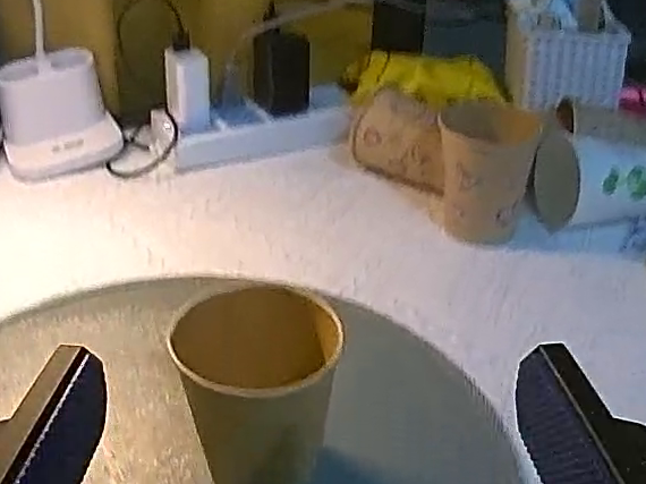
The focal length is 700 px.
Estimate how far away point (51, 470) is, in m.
0.09
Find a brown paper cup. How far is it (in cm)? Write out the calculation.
Pixel: (398, 128)
Edge pixels: (390, 176), (419, 99)
Span in pixels = sqrt((419 - 390)^2 + (176 - 99)^2) = 82 px
True span: about 6.4 cm
Distance from the camera = focal length * true span / span in pixels = 700 * 6.4 / 82 = 54.6 cm
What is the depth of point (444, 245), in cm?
48.1
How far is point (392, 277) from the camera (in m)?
0.45
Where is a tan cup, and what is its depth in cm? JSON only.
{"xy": [253, 354], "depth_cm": 30.7}
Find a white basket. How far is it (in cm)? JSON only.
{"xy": [549, 67], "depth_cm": 56.5}
